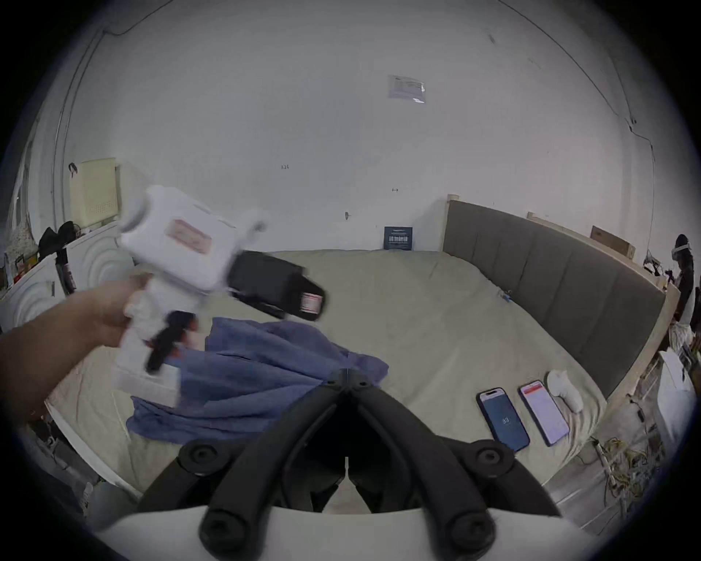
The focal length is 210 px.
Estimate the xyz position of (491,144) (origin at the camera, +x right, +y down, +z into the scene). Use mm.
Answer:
(925, -897, 959)

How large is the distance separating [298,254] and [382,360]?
81.1 centimetres

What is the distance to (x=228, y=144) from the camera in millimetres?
871

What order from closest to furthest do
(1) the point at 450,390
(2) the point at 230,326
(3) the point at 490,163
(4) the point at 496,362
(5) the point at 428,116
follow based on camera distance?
1. (1) the point at 450,390
2. (4) the point at 496,362
3. (2) the point at 230,326
4. (5) the point at 428,116
5. (3) the point at 490,163

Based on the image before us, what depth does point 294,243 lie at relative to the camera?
116.4 centimetres

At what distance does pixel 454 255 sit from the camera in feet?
3.303

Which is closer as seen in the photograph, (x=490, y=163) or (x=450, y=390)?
(x=450, y=390)

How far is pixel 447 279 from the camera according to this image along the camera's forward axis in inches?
29.67

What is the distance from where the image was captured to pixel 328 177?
102.8cm

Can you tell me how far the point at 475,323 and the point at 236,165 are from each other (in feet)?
4.336

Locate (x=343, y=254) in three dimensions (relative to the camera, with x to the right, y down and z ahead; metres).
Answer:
(-0.040, -0.141, 1.078)

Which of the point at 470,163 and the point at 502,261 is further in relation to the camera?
the point at 470,163

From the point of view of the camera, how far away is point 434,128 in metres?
0.928

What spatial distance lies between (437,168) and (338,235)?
714 millimetres

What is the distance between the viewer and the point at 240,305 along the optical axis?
59.8 cm

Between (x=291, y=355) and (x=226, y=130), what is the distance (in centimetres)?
122.9

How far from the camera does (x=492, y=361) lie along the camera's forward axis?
39.4cm

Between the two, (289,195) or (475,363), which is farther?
(289,195)

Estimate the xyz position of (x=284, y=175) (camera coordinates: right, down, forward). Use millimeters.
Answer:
(-355, -569, 997)

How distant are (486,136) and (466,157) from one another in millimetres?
249

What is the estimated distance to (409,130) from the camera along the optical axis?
93.3cm

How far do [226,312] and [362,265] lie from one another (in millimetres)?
591

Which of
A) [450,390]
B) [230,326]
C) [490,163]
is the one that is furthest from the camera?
[490,163]
